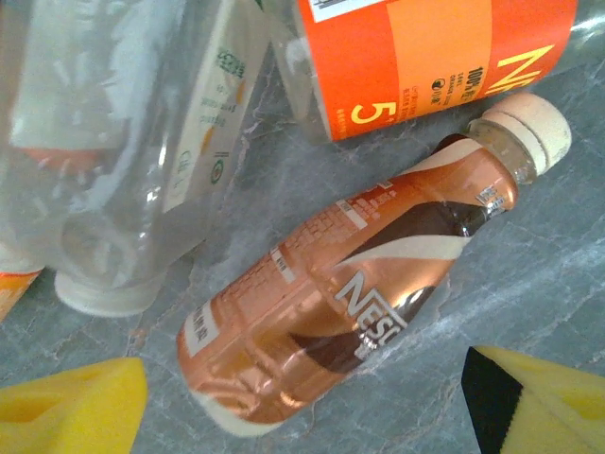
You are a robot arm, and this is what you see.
> Check which of the orange-labelled bottle at x=425, y=57 and the bench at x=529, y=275 is farther from the camera.
the bench
> In the real world, how wide is the brown-labelled bottle at x=331, y=312? I need it in inches.
1.9 inches
> Guess how far the brown-labelled bottle at x=331, y=312 is from the lens. I need it in inches.
4.9 inches
> Need the brown-labelled bottle at x=331, y=312's length. I need it in inches.
6.4 inches
